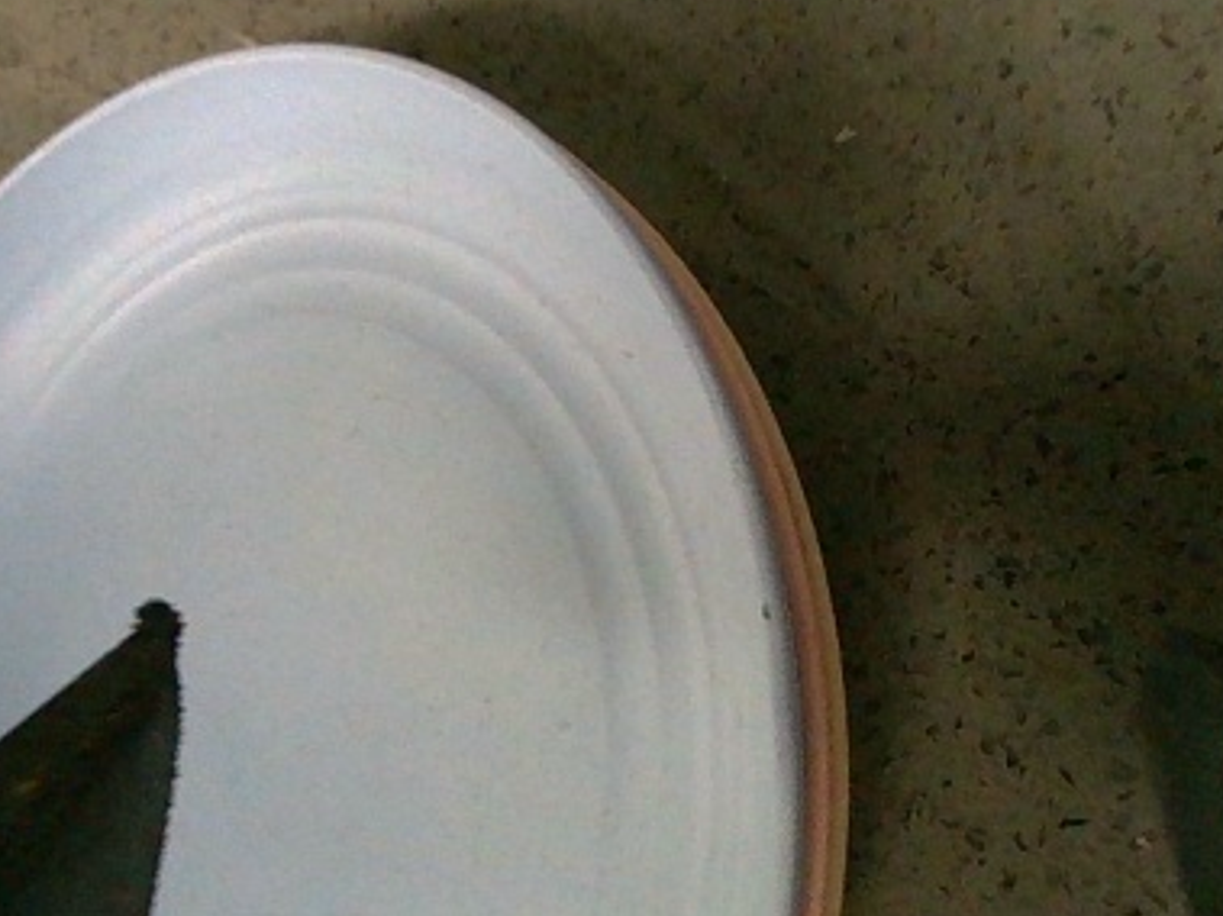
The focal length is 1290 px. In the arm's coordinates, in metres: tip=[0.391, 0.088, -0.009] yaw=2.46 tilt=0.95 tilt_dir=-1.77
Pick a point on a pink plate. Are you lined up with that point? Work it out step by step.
Pink plate: at (798, 653)
Going straight down, the gripper lands at: (954, 703)
Offset right in the image: about -0.009 m
Offset up in the image: about 0.004 m
Image right, in the arm's axes = (cos(yaw), sin(yaw)) = (cos(2.46), sin(2.46)) = (-0.777, 0.630)
Image up, in the arm's axes = (-sin(yaw), cos(yaw)) = (-0.630, -0.777)
Move = offset right * image right + offset up * image up = -0.009 * (-0.777, 0.630) + 0.004 * (-0.630, -0.777) = (0.004, -0.009) m
Goal = tip + move = (0.391, 0.088) + (0.004, -0.009) = (0.395, 0.079) m
Distance to move = sqrt(0.004^2 + (-0.009)^2) = 0.010 m
Lined up (within 0.02 m)? 0.010 < 0.02, so yes
